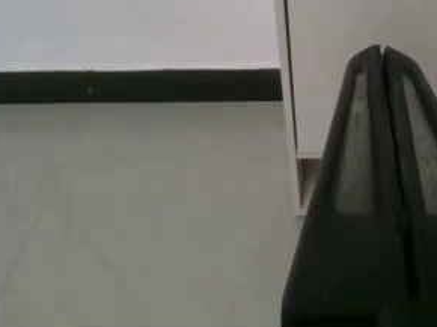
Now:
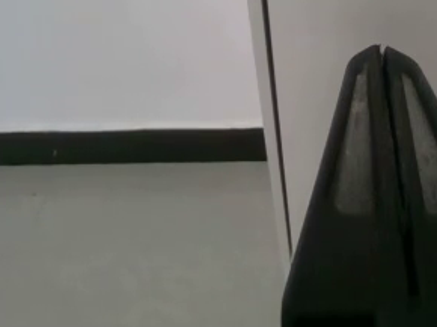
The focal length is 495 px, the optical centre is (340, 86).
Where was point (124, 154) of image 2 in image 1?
[151, 91]
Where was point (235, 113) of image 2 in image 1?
[251, 55]
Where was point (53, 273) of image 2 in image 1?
[95, 183]
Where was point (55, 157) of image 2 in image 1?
[91, 94]
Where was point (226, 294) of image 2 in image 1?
[243, 199]
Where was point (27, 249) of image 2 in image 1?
[72, 166]
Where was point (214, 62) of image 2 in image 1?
[232, 6]
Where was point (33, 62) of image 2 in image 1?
[78, 5]
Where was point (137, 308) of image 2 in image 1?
[168, 209]
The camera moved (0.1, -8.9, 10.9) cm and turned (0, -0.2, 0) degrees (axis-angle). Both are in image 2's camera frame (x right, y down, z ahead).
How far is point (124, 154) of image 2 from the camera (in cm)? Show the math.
In image 1: (151, 91)
Lens distortion: small
Without the rotation = (151, 91) rotated by (0, 0.2, 0) degrees = (153, 91)
Shift in y = 91 - 154 = -63 px
Pixels from centre = 91 - 86 = 5 px
Depth = (focal length * move down - pixels from centre * move ahead) / shift = (495 * (-8.9) - 5 * 10.9) / (-63) = (-4405.5 - 54.5) / (-63) = -4460 / (-63) = 70.8 cm
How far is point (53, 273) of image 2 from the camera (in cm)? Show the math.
In image 1: (95, 183)
Lens distortion: small
Without the rotation = (95, 183) rotated by (0, 0.2, 0) degrees = (97, 183)
Shift in y = 183 - 273 = -90 px
Pixels from centre = 183 - 86 = 97 px
Depth = (focal length * move down - pixels from centre * move ahead) / shift = (495 * (-8.9) - 97 * 10.9) / (-90) = (-4405.5 - 1057.3) / (-90) = -5462.8 / (-90) = 60.7 cm
